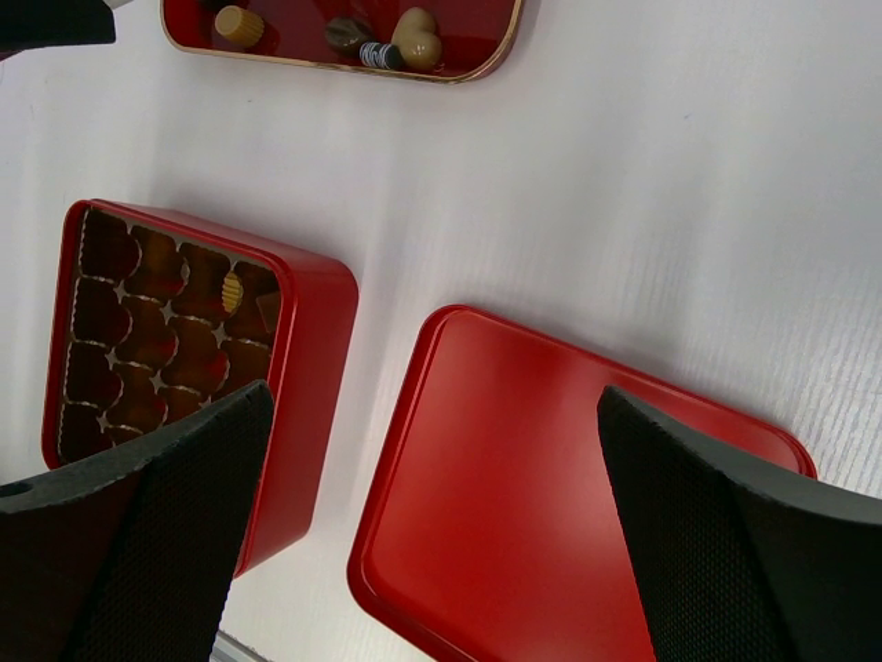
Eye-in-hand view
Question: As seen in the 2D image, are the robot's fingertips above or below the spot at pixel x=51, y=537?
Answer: above

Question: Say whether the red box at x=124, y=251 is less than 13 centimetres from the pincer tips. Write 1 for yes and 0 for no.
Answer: 0

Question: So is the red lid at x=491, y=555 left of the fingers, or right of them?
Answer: right

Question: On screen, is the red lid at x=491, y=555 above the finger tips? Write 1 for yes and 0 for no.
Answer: 0

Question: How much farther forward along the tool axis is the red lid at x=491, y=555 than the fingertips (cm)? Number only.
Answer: 0.8

